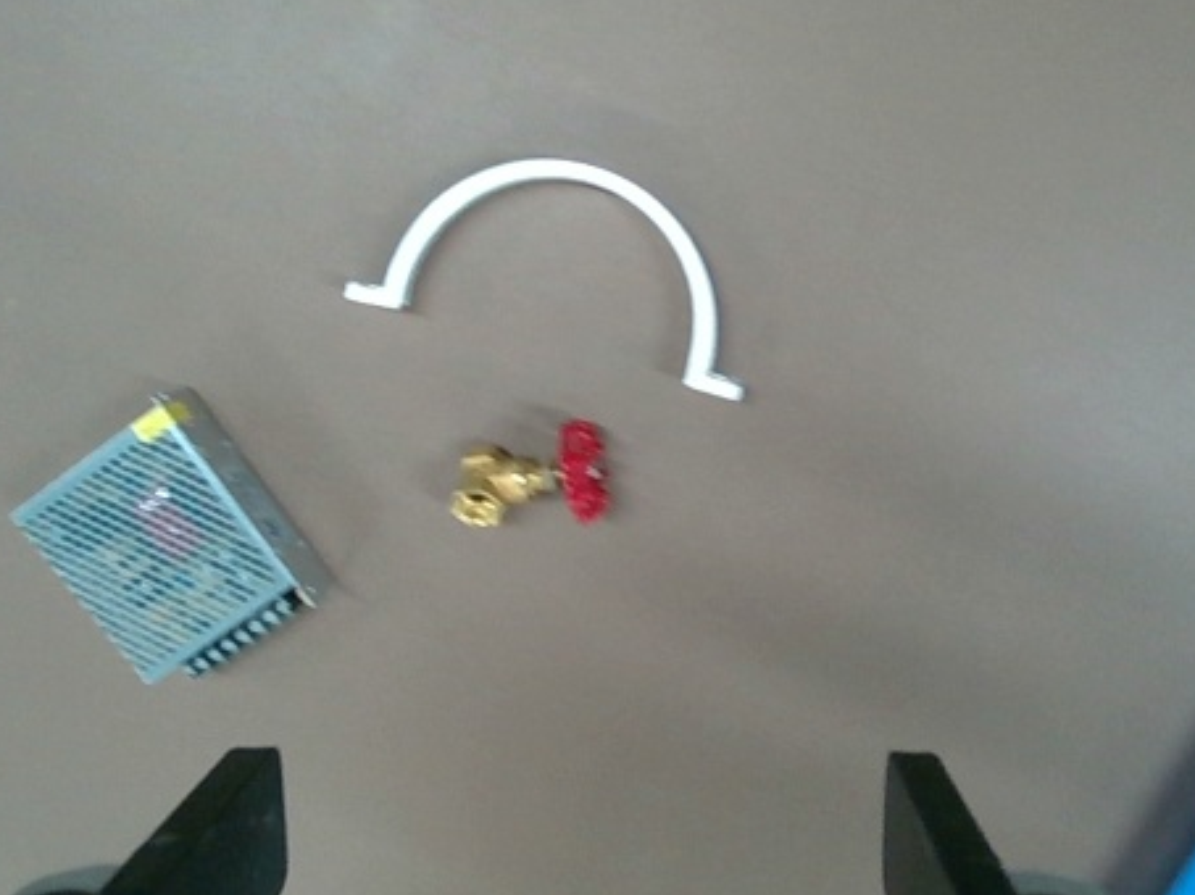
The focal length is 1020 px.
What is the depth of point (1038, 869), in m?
0.568
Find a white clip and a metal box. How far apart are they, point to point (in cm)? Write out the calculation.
White clip: at (390, 293), depth ≈ 50.0 cm
Metal box: at (161, 530), depth ≈ 50.8 cm
Offset across the image ≈ 16.6 cm
Depth offset = 50.8 - 50.0 = 0.8 cm
Total distance = √(offset across the image² + depth offset²) = √(16.6² + 0.8²) = 16.6 cm
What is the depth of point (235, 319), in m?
0.524
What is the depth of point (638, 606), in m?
0.546
